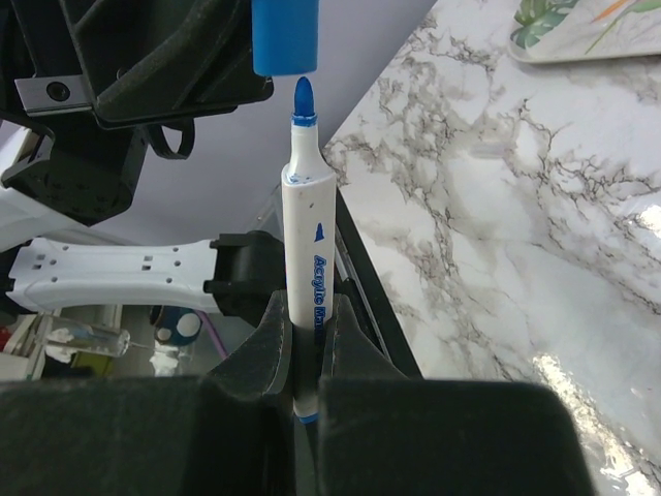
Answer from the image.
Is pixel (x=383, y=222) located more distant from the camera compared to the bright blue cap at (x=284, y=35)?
Yep

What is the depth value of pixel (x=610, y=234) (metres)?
0.276 m

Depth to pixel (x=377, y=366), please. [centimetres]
8.1 cm

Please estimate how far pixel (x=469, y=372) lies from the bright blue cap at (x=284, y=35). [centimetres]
31.2 cm

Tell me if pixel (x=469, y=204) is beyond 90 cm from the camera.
Nope

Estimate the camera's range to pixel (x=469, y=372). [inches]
12.8 in

